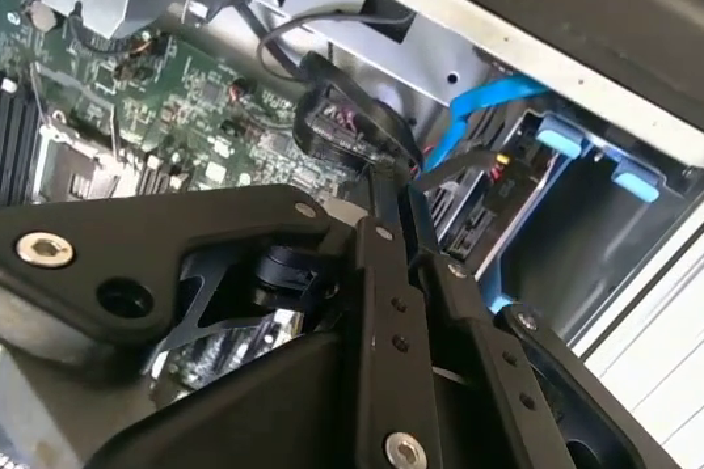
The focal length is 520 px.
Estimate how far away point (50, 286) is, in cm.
6.5
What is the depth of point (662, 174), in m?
0.188
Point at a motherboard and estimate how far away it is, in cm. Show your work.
Location: (156, 117)
Endpoints: (4, 89), (337, 186)
Size in the image = √((337 − 4)² + (186 − 89)²) = 347 px
Physical size ≈ 24.8 cm
Depth = focal length × physical size ÷ size in the image = 520 × 24.8 ÷ 347 = 37.2 cm
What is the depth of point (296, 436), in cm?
6.9
